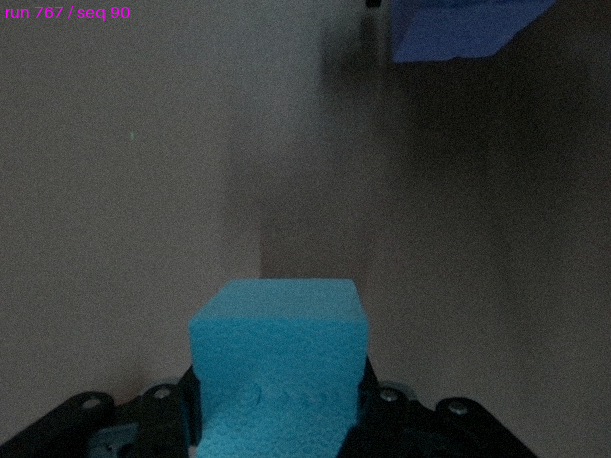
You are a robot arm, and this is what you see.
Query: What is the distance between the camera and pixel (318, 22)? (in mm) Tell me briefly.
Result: Close to 210 millimeters.
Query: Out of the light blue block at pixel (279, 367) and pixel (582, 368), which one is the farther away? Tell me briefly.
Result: Pixel (582, 368), I'd say.
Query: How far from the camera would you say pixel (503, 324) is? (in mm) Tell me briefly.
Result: Roughly 226 millimeters from the viewpoint.
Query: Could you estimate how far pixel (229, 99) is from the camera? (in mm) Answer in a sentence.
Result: Its depth is about 216 millimeters.
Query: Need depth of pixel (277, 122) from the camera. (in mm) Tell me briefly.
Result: About 216 millimeters from the camera.
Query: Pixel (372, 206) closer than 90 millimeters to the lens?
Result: No.
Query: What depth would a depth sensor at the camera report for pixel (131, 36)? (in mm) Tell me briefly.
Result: Somewhere near 213 millimeters.
